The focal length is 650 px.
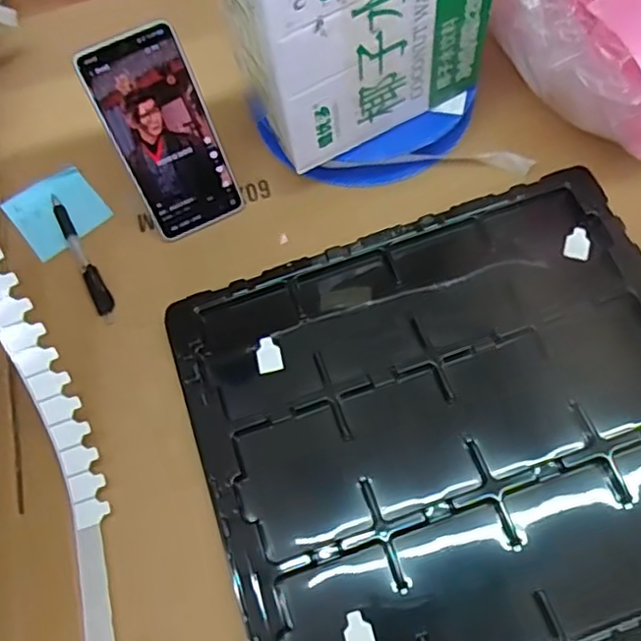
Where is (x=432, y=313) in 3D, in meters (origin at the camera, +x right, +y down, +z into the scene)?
(0.086, -0.006, 0.498)

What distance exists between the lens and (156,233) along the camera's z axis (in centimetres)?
57.5

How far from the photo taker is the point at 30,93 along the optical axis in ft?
2.21

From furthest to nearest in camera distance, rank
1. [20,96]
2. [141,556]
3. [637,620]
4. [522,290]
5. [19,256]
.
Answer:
[20,96]
[19,256]
[522,290]
[141,556]
[637,620]

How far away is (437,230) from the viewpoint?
1.711 ft

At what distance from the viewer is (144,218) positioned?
1.905 ft

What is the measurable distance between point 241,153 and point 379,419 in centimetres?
28.7

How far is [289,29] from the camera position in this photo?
0.41 meters

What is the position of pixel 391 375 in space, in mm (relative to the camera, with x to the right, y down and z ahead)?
(54, 41, 488)

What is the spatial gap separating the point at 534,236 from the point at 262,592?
0.34 meters

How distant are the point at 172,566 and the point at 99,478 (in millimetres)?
83

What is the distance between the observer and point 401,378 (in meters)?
0.49

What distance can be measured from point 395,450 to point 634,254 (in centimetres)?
24.5

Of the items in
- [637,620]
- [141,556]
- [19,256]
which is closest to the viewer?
[637,620]

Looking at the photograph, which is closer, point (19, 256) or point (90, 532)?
point (90, 532)

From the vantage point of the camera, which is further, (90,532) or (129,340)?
(129,340)

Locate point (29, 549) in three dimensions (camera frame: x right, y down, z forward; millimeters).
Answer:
(-212, 167, 472)

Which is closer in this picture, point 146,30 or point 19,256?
point 146,30

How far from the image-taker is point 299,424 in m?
0.48

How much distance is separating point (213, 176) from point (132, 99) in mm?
90

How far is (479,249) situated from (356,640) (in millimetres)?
299

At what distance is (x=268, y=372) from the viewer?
50.0 centimetres

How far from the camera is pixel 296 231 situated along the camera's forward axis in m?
0.56
